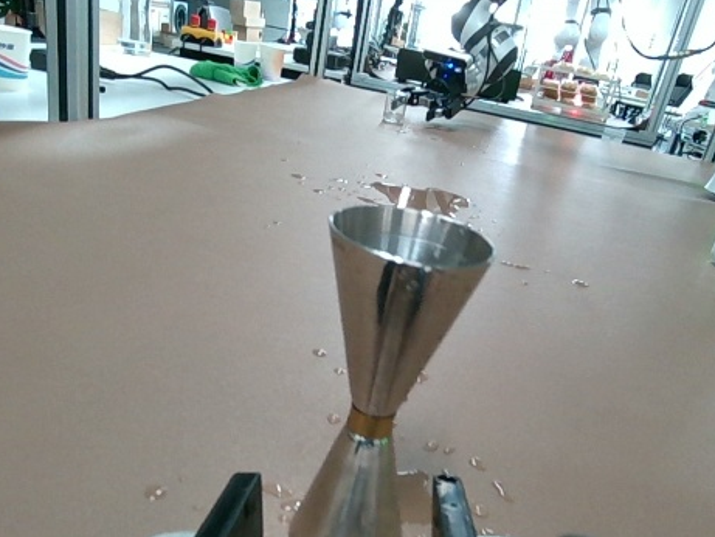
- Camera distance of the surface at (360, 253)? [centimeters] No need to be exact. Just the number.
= 15
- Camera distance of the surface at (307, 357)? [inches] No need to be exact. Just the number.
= 13
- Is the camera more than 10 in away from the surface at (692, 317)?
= Yes.
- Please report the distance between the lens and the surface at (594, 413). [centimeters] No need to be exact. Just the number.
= 32
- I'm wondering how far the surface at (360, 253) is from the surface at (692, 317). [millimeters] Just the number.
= 436
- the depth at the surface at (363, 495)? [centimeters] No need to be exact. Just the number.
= 20
